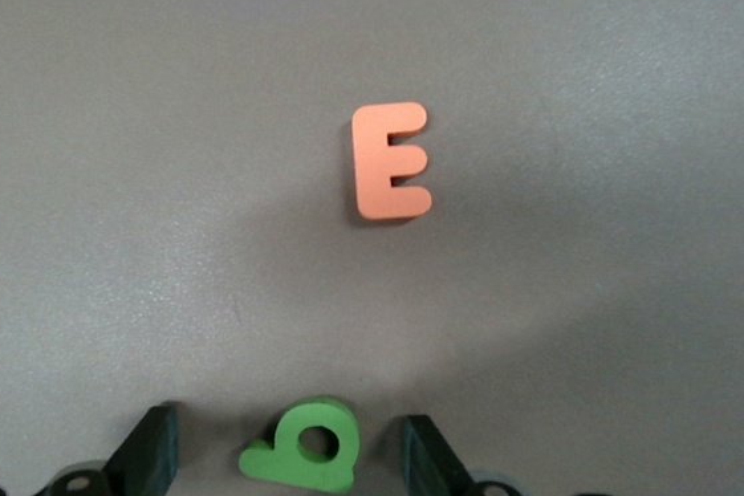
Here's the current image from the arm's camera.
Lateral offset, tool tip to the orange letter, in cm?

Right 2.7 cm.

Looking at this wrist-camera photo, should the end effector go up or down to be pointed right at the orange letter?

Up.

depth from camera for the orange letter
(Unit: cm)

14.3 cm.

